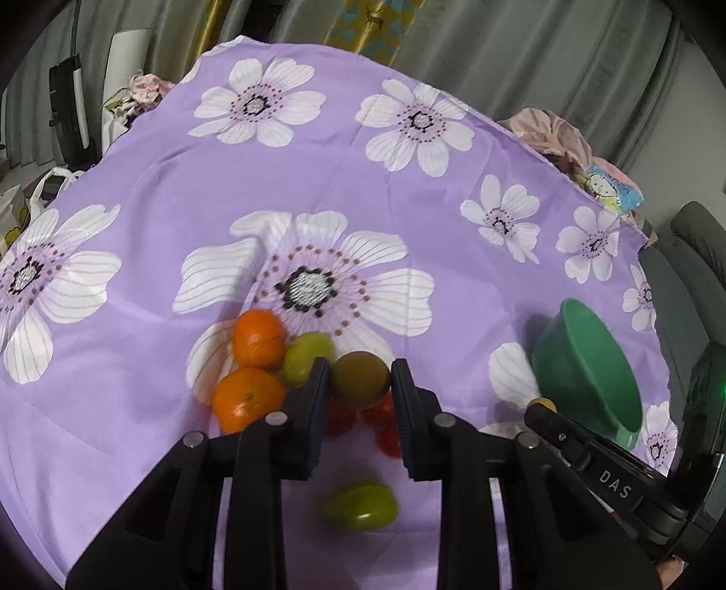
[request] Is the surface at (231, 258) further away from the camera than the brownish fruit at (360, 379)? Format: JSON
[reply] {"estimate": true}
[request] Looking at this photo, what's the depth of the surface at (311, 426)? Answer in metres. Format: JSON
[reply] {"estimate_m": 0.077}
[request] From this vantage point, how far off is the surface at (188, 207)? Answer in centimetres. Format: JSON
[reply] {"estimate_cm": 25.1}
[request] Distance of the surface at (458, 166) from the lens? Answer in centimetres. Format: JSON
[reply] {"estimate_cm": 52.2}
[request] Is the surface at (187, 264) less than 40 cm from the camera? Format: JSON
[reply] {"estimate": true}
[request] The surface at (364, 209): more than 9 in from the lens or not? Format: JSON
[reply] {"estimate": true}
